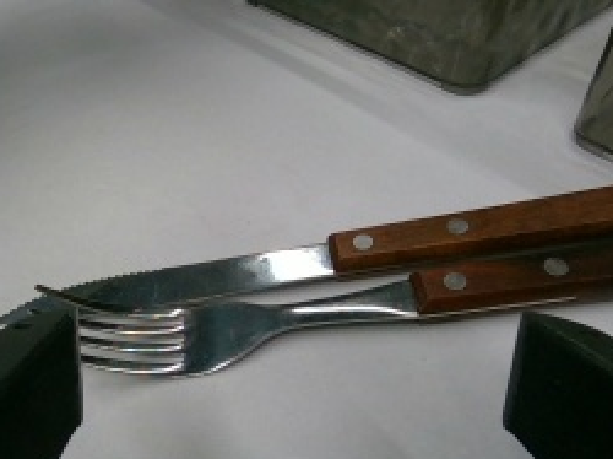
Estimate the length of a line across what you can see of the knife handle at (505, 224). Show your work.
Real span: about 1.3 cm
Opposite edges: (503, 207), (510, 251)
Span in pixels = sqrt((510 - 503)^2 + (251 - 207)^2) = 45 px
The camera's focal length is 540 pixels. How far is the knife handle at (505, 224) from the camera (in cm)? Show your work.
Distance = focal length * real span / span in pixels = 540 * 1.3 / 45 = 15.6 cm
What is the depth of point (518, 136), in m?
0.189
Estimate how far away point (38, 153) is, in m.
0.225
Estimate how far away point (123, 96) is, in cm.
24.4
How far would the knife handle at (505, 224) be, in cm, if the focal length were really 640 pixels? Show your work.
Distance = focal length * real span / span in pixels = 640 * 1.3 / 45 = 18.5 cm
